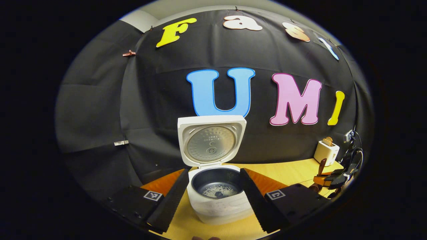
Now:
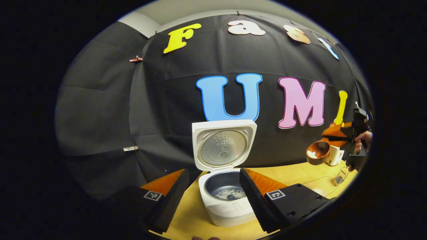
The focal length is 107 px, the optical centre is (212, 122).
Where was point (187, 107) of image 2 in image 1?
[177, 101]
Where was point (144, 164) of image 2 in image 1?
[135, 158]
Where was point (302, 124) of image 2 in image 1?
[295, 121]
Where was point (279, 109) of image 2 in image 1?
[271, 106]
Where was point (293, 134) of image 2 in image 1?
[285, 132]
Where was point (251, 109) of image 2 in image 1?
[242, 104]
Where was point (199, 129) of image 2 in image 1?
[185, 124]
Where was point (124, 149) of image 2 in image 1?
[115, 144]
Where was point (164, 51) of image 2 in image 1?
[157, 45]
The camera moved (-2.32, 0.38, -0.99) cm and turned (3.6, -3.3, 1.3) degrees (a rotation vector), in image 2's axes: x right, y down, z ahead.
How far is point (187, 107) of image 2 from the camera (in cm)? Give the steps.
Match in image 1: (177, 101)
Lens distortion: small
Without the rotation = (177, 101) rotated by (-3.6, 3.3, -1.3) degrees = (184, 109)
Disparity in x = 184 - 187 = -3 px, too small to triangulate
Depth ≈ 57.8 cm
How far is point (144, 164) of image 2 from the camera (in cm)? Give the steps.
Match in image 1: (135, 158)
Lens distortion: too large to triangulate
Depth ≈ 57.0 cm
